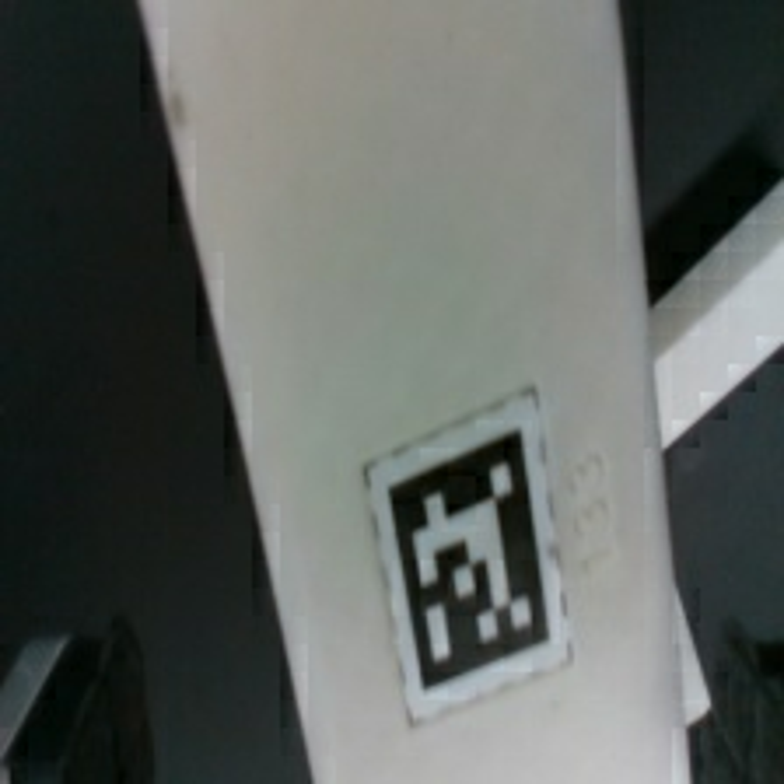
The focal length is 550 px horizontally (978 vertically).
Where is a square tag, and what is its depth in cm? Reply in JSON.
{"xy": [463, 519], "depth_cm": 8.3}
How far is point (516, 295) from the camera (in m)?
0.078
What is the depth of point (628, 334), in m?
0.077
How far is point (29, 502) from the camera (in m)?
0.284
